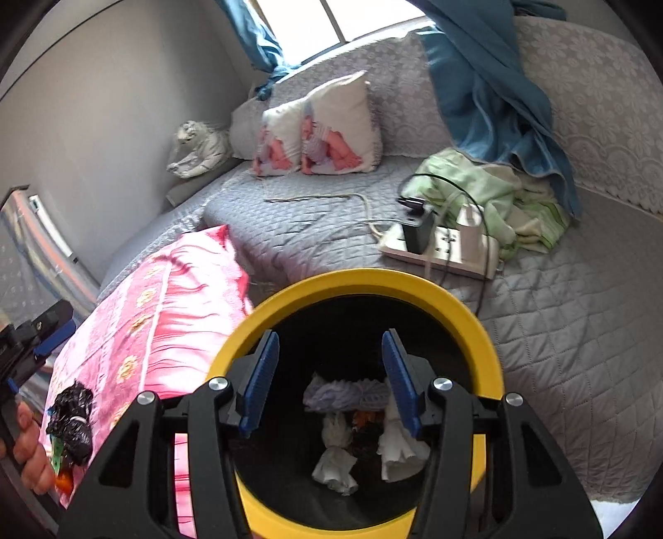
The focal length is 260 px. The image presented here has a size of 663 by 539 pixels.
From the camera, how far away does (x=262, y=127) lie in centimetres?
116.8

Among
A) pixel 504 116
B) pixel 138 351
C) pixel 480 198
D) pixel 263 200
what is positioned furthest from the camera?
pixel 263 200

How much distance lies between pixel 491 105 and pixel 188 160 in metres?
2.125

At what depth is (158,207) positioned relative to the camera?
1.912 meters

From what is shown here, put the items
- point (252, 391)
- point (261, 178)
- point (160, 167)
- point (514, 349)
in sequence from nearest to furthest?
point (252, 391) → point (514, 349) → point (261, 178) → point (160, 167)

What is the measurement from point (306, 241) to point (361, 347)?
32.3 cm

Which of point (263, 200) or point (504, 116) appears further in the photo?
point (263, 200)

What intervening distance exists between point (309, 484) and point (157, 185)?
2461 millimetres

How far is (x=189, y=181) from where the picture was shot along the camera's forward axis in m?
1.792

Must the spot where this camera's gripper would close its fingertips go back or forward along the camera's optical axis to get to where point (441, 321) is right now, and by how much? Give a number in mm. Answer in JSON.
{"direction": "forward", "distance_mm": 80}

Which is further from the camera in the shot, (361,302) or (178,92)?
(178,92)

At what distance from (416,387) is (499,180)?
1.428 ft

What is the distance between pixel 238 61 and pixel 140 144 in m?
1.193

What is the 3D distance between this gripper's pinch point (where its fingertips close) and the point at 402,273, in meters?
0.137

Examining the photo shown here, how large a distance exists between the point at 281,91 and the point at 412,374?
1584 millimetres

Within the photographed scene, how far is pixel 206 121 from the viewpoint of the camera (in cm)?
189.7

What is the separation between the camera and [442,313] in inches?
8.05

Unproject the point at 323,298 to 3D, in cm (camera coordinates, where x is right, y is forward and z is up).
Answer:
(-0.8, 28.0, -3.2)

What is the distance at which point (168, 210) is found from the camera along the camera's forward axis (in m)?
1.870

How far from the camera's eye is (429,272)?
0.355 m

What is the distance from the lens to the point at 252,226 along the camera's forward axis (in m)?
0.740

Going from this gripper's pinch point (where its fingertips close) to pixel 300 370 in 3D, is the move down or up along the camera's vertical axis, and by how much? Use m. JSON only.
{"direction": "down", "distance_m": 0.089}

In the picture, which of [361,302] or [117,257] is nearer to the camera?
[361,302]

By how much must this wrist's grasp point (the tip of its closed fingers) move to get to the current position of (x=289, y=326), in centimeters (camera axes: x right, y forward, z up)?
(-4.9, 15.4, -2.9)

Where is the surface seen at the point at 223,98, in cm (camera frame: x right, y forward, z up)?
(-104.2, 189.8, 166.2)

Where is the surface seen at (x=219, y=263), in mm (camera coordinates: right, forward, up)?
(-242, 518, 14)

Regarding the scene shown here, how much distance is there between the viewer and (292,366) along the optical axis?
0.292 m
